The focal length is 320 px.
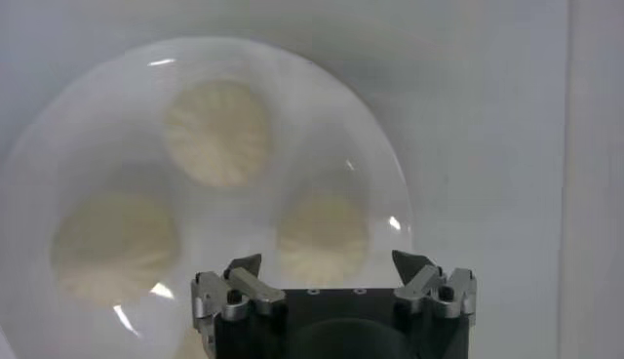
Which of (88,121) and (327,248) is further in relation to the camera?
(327,248)

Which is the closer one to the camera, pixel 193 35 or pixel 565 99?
pixel 193 35

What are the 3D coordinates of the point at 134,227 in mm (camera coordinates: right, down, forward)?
(-142, 33, 251)

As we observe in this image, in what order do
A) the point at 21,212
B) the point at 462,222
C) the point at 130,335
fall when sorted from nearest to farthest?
the point at 21,212
the point at 130,335
the point at 462,222

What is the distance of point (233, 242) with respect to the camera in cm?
27.0

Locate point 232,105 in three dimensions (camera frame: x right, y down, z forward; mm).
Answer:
(-67, -65, 261)

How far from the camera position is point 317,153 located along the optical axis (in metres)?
0.281

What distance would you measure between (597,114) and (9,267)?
540mm

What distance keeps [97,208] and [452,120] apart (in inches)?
12.68

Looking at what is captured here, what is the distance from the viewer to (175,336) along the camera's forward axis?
0.859 feet

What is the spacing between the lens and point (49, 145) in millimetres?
226

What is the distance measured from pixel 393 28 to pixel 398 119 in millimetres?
85

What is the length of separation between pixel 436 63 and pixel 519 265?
232mm

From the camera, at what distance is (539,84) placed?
13.39 inches

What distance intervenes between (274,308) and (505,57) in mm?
340

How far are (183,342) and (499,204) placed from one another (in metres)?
0.329

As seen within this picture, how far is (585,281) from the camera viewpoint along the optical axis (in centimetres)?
34.1

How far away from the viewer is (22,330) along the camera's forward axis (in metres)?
0.233

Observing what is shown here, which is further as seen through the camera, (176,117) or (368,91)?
(368,91)

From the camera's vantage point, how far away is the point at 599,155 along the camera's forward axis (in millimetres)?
333

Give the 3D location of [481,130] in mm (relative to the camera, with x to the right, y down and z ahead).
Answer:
(169, -56, 325)

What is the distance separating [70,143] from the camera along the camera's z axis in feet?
0.757

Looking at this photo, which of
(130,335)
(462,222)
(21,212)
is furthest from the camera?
(462,222)
